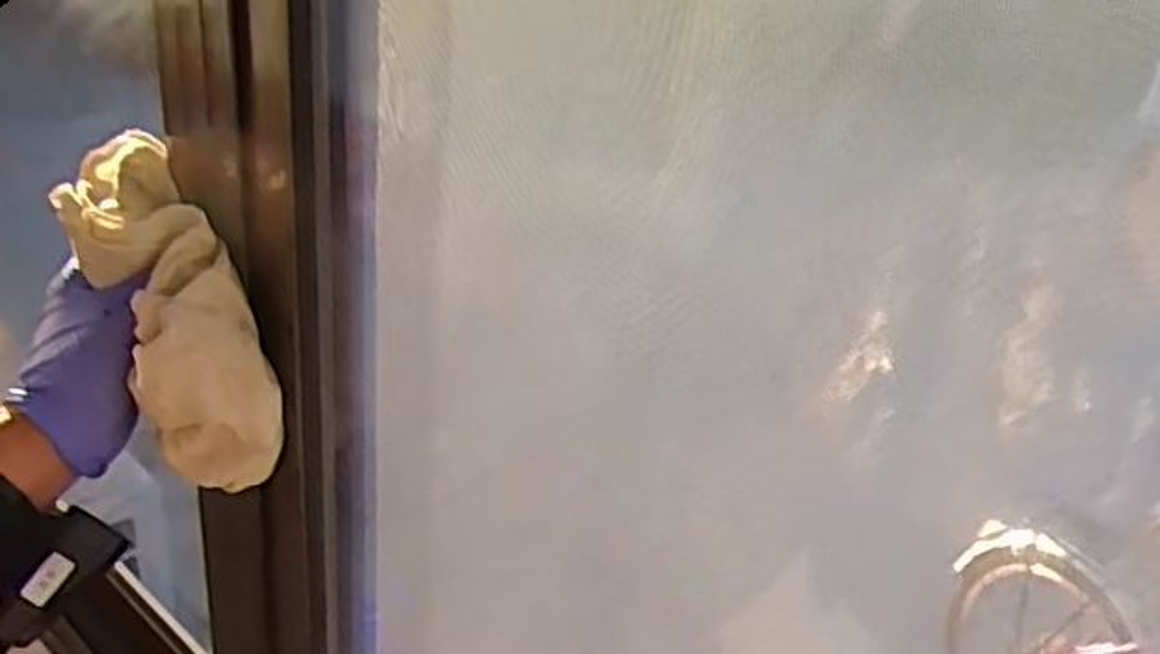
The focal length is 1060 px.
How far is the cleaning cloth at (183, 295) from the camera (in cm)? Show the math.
Edges: (103, 143), (254, 487)
Real span ≈ 19.2 cm
Apparent span = √((254 − 103)² + (487 − 143)²) = 376 px
Depth = focal length × real span ÷ apparent span = 1060 × 19.2 ÷ 376 = 54.1 cm
